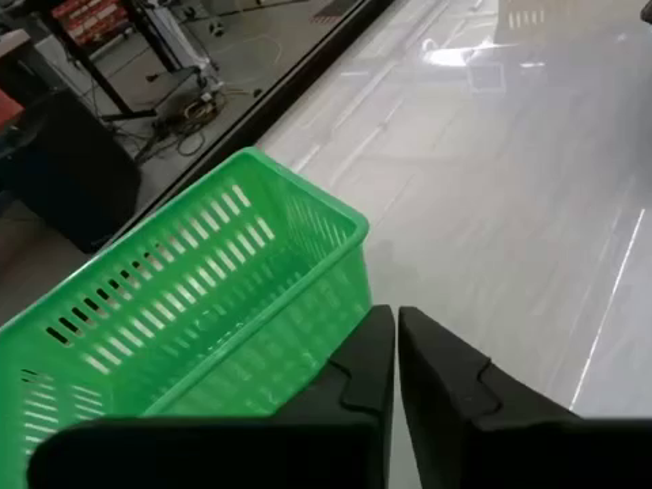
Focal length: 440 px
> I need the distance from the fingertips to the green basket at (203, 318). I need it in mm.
162 mm
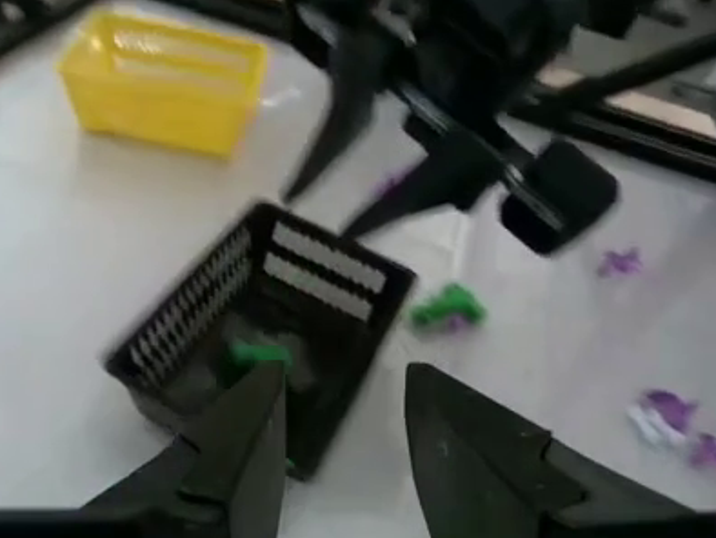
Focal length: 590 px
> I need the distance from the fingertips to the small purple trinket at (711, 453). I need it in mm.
366 mm
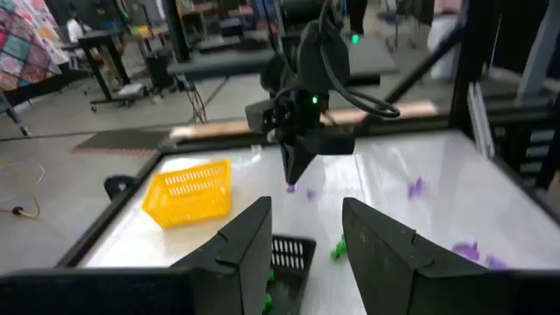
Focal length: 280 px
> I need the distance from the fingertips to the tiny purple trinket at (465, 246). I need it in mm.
372 mm
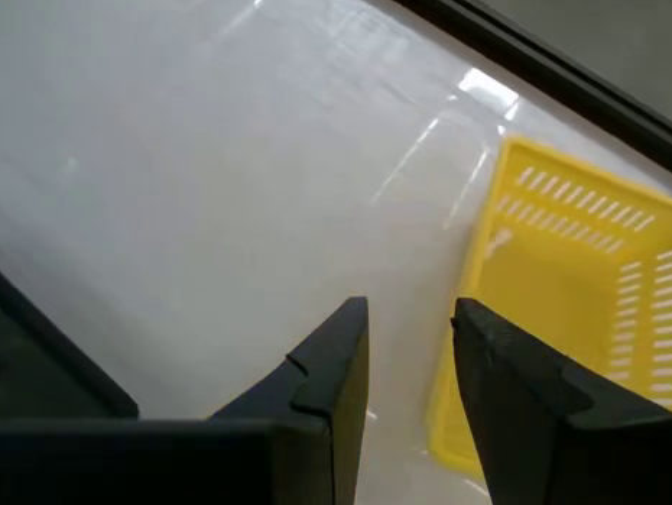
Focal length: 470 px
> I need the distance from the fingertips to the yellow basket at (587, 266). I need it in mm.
198 mm
